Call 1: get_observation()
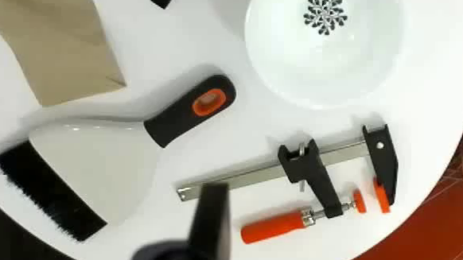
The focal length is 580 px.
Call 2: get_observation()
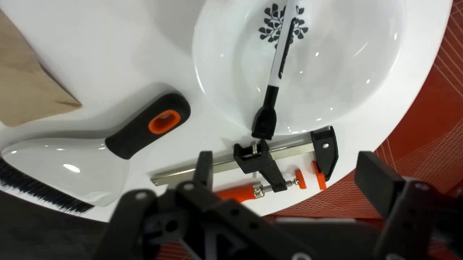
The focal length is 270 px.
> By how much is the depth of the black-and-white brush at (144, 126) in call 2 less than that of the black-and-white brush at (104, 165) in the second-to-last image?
377 millimetres.
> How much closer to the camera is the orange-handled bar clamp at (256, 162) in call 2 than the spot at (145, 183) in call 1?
330 millimetres.
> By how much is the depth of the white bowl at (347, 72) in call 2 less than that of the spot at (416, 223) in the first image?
784 millimetres.
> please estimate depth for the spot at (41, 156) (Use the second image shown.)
311 millimetres.
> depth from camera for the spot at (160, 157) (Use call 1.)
645 millimetres.
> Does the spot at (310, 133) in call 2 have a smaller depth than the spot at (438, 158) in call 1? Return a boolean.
True
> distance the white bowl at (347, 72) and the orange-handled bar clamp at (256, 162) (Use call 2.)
157 millimetres.
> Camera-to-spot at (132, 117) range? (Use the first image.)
655 millimetres.
